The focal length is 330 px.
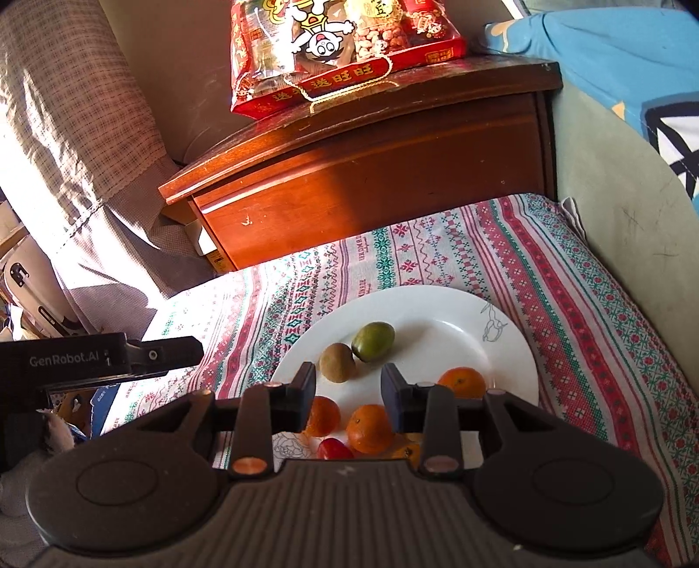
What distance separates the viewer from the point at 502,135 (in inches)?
11.35

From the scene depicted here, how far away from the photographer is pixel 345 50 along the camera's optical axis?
39.2cm

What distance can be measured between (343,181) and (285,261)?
12.0 centimetres

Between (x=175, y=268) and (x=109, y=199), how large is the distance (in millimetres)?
197

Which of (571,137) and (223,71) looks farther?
(223,71)

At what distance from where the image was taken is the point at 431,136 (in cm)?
30.1

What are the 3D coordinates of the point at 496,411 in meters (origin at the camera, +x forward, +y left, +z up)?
(0.074, -0.039, -0.030)

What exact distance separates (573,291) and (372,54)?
0.421 meters

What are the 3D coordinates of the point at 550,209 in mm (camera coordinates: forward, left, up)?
(310, -234, 97)

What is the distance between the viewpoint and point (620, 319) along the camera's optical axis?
179 mm

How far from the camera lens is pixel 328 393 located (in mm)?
247

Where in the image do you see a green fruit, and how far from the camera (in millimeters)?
(373, 341), 242 millimeters

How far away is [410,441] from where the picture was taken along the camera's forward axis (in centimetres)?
18.9

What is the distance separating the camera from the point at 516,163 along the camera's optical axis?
0.307m

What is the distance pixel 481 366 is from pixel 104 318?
715 mm

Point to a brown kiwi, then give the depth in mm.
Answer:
[337,361], 244 mm

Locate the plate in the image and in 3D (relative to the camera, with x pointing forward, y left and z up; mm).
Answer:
(515, 350), at (202, -118, -39)

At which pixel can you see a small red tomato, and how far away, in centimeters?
(334, 449), 19.2 centimeters

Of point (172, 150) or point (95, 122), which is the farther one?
point (172, 150)

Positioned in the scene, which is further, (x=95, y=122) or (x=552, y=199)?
(x=95, y=122)

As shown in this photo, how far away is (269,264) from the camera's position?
40.0 centimetres
